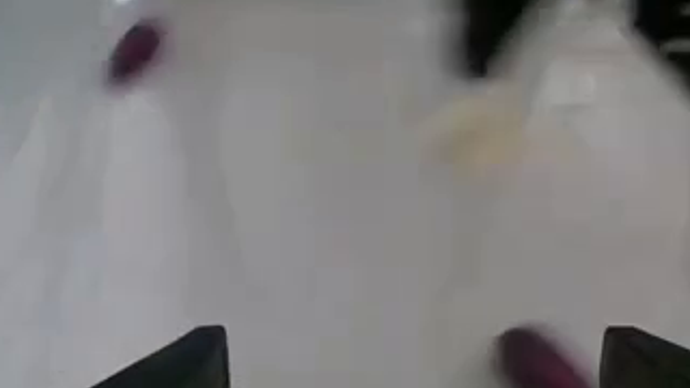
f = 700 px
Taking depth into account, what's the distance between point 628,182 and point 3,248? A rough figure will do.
0.34 m

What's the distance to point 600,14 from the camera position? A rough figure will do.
0.61 m

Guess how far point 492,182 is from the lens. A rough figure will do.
0.40 m

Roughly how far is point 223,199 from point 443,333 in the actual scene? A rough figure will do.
0.13 m

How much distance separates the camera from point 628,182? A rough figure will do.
0.42 m

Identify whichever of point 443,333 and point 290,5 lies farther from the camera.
point 290,5

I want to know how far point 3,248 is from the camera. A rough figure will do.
0.31 m

